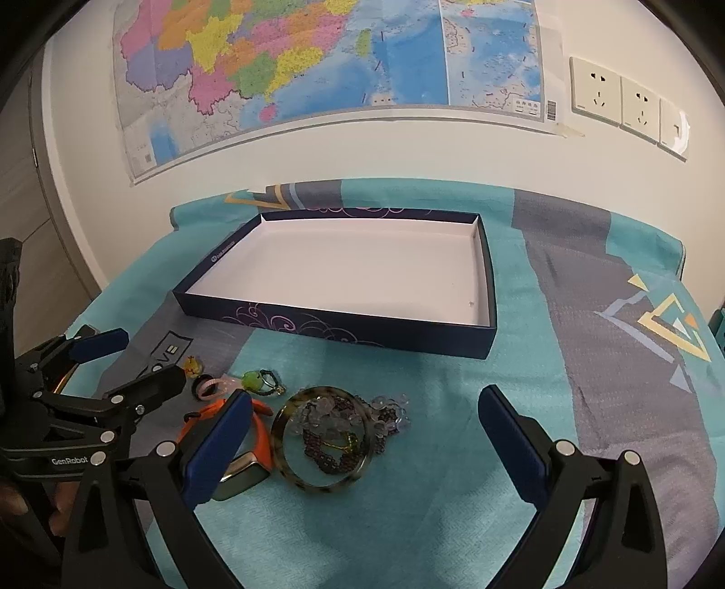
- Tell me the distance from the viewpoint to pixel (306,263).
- 29.5 cm.
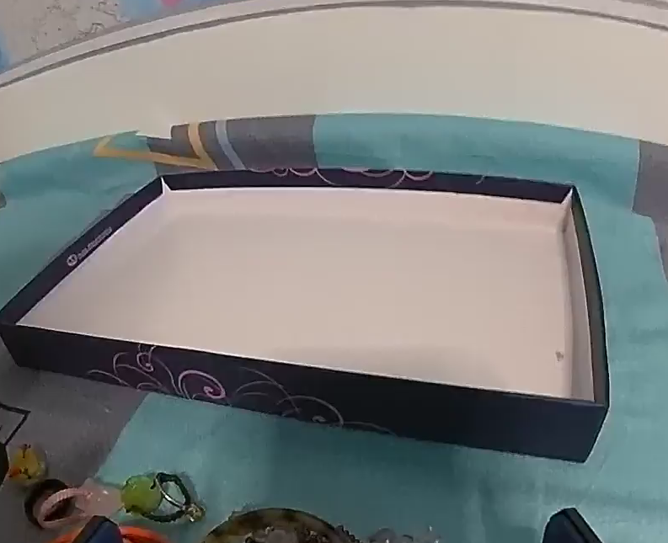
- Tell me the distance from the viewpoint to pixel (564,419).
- 15.5 cm.
